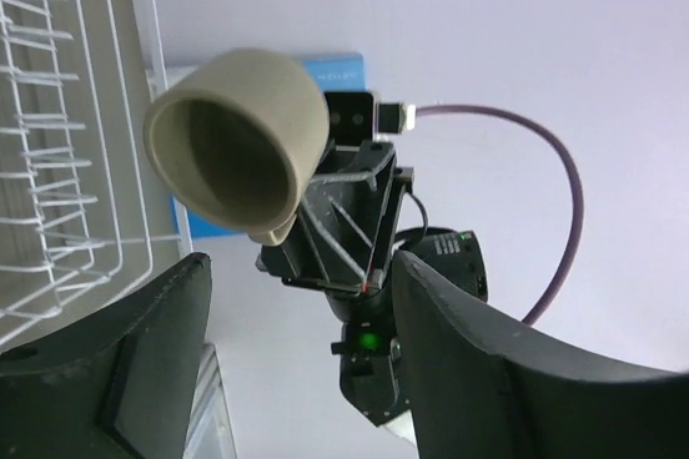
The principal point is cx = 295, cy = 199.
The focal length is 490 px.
### how far is the beige-olive handled mug from the camera along each axis (x right, y down, z forward)? give three numbers in millimeters.
(-26, -27, 212)

